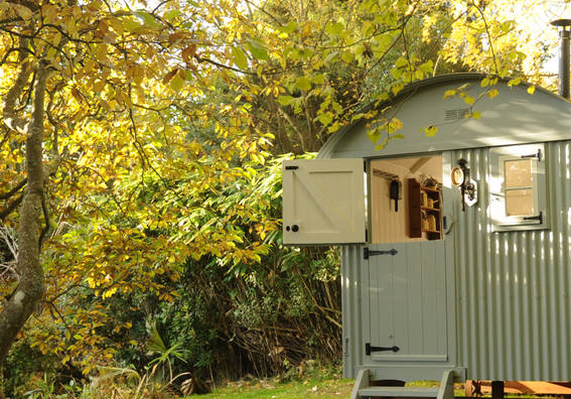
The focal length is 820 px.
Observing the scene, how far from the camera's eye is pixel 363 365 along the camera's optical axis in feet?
24.8

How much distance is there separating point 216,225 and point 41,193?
3.47 metres

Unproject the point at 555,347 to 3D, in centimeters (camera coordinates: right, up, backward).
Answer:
(227, -124, -682)

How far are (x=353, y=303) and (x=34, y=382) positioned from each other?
583cm

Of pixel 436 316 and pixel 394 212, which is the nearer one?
pixel 436 316

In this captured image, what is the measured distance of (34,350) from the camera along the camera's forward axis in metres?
11.7

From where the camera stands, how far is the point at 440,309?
7287 millimetres

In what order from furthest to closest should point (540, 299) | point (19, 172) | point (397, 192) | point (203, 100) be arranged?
point (203, 100) → point (397, 192) → point (19, 172) → point (540, 299)

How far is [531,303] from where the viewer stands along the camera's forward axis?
696 centimetres

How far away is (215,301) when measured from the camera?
14.4 m

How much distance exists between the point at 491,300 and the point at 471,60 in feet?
26.9

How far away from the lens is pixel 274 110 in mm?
16380

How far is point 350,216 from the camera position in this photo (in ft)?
25.0

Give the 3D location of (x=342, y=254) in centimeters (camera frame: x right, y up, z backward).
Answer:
(55, -52, -780)

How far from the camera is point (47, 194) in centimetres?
763

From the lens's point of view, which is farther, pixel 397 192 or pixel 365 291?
pixel 397 192

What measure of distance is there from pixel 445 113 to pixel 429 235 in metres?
4.02

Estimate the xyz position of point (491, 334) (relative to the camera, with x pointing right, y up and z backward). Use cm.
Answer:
(180, -117, -709)

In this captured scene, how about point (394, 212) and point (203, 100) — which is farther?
point (203, 100)

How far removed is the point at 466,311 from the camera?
7.20m

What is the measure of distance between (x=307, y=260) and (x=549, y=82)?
5324 millimetres

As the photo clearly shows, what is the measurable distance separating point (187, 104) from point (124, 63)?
10.9 ft

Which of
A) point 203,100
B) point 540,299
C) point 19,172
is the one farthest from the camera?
point 203,100
